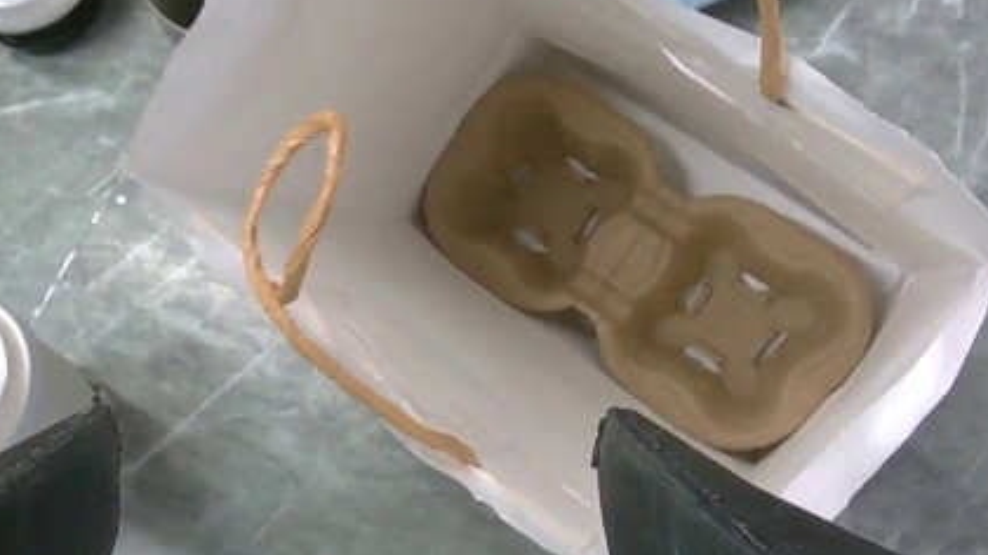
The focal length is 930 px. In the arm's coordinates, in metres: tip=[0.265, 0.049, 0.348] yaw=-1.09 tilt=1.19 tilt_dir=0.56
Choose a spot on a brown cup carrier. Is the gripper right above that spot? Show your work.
Brown cup carrier: at (645, 262)
Where the gripper would land: (513, 550)
Offset right in the picture ≈ 0.072 m
Offset up in the picture ≈ 0.131 m
Picture right, in the arm's axes = (cos(yaw), sin(yaw)) = (cos(-1.09), sin(-1.09)) = (0.462, -0.887)
Picture up, in the arm's axes = (-sin(yaw), cos(yaw)) = (0.887, 0.462)
Move = offset right × picture right + offset up × picture up = 0.072 × (0.462, -0.887) + 0.131 × (0.887, 0.462) = (0.149, -0.003) m
New position = tip + move = (0.265, 0.049) + (0.149, -0.003) = (0.414, 0.046) m
Distance to move = √(0.149² + (-0.003)²) = 0.149 m
Lined up (within 0.02 m)? 0.149 ≥ 0.02, so no
